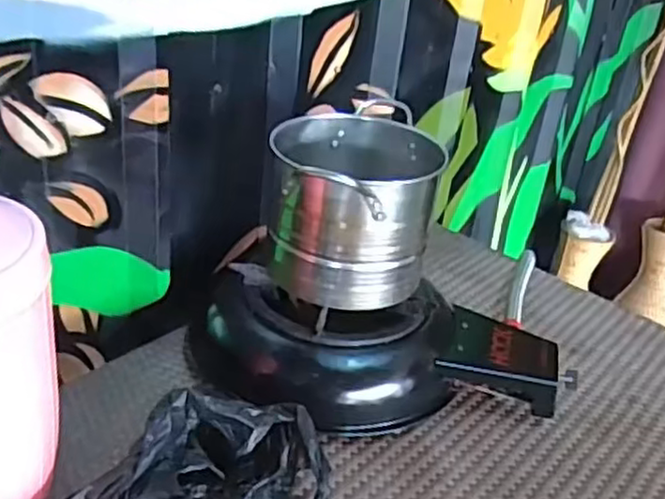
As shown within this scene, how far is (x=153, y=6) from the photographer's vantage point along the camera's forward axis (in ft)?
2.697

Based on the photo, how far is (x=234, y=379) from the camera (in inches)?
36.03

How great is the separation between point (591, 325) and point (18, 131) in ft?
2.970

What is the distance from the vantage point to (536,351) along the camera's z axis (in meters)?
0.948

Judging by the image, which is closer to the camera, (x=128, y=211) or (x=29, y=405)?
(x=29, y=405)

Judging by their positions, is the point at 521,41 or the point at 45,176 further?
the point at 521,41

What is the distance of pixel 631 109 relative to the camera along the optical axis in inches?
80.15

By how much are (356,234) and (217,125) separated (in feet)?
0.912

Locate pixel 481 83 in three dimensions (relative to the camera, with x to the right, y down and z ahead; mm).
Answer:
(319, -356, 1561)

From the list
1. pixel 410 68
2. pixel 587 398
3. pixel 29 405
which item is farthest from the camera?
pixel 410 68

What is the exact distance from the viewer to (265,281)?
37.22 inches

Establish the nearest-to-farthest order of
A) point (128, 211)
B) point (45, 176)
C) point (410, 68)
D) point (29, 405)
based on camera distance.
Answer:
point (29, 405) < point (45, 176) < point (128, 211) < point (410, 68)

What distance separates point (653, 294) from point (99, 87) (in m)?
1.887

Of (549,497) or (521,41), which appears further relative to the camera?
(521,41)

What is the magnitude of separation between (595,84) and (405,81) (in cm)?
99.6

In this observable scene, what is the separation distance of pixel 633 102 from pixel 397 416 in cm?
147.9

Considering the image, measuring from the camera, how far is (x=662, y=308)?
7.245 feet

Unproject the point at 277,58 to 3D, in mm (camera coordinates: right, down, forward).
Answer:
(-80, -272, 1024)

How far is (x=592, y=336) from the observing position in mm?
1150

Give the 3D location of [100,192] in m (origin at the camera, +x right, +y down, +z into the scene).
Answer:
(-0.290, -0.071, 0.880)

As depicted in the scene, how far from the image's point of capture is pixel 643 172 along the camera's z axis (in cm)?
240.8

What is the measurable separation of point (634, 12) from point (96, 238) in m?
1.746

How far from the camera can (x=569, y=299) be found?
125.2 centimetres
